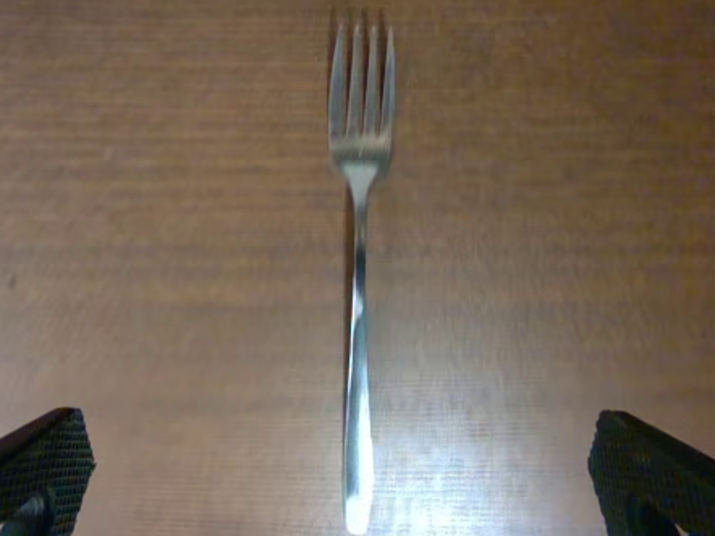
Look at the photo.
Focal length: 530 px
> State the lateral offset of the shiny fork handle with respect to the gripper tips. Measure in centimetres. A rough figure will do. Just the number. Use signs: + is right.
1
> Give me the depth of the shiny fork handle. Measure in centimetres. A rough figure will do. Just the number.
23
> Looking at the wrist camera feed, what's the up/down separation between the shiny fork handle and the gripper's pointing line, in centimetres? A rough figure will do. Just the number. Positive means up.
-11
